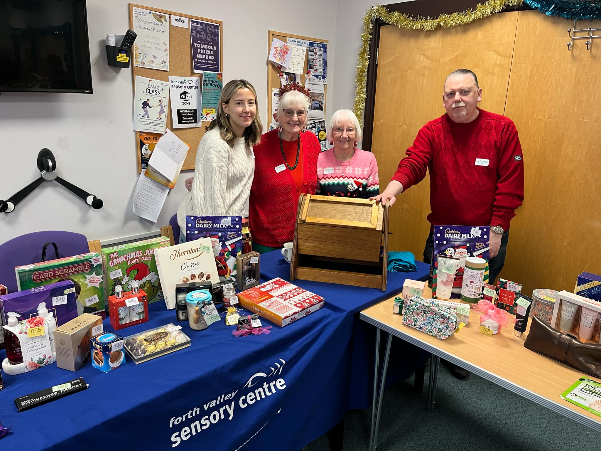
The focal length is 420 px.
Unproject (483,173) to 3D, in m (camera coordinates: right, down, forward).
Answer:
(1.02, -0.29, 2.33)

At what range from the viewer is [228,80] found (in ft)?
10.2

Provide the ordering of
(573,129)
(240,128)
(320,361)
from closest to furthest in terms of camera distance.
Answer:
(320,361), (240,128), (573,129)

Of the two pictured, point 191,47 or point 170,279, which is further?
point 191,47

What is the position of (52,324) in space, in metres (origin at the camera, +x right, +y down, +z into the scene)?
(-0.76, 0.30, 1.28)

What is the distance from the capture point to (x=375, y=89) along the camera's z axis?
3623mm

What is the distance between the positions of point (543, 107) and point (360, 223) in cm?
175

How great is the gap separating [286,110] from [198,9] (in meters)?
1.19

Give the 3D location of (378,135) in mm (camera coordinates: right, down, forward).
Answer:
(689, -789, 3656)

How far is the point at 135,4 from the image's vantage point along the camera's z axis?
2543mm

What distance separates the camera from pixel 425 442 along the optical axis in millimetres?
2047

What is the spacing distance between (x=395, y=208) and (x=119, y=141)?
2.23 m

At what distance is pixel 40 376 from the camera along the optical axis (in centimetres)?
122

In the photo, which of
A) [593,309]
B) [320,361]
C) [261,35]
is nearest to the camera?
[593,309]

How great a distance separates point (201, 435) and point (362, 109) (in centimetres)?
302

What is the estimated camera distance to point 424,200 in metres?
3.39

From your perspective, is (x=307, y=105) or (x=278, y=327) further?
(x=307, y=105)

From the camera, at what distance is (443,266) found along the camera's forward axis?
1.81 meters

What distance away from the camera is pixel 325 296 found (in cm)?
182

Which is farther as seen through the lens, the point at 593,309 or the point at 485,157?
the point at 485,157

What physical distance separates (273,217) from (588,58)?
2.11 meters

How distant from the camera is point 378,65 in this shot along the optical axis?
357 centimetres

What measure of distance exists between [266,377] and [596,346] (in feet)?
3.55
